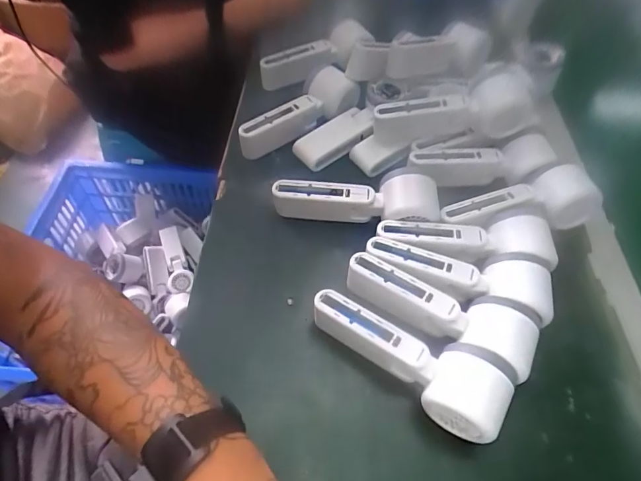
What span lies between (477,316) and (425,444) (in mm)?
109

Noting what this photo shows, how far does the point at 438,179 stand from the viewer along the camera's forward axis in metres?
0.451

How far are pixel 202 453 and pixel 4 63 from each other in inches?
59.01

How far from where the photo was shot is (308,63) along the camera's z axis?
1.657 feet

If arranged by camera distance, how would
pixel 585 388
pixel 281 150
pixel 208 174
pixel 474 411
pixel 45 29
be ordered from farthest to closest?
pixel 45 29
pixel 208 174
pixel 281 150
pixel 585 388
pixel 474 411

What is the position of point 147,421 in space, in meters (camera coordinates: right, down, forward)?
(-0.111, 0.116, 0.265)

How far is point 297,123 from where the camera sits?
476 mm

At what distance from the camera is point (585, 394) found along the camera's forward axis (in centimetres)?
35.2

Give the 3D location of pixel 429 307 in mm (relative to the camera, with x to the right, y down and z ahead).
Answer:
(91, 56, 346)

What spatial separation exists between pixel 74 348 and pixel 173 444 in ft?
0.341

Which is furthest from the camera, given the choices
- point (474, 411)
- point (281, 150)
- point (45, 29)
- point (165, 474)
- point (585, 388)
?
point (45, 29)

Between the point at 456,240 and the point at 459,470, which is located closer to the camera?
the point at 459,470

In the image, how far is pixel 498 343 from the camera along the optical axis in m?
0.330

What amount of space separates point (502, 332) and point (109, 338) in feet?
0.980

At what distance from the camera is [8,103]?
4.196 feet

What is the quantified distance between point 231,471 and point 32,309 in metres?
0.187

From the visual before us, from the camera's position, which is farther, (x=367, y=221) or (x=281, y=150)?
(x=281, y=150)

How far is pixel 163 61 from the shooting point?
0.614 meters

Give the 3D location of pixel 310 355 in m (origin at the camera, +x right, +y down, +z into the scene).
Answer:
(-0.009, 0.103, 0.373)

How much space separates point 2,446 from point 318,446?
30.8 centimetres

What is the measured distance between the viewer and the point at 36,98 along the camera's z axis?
1.267m

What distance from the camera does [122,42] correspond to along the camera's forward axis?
0.583 m

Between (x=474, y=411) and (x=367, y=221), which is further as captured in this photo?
(x=367, y=221)
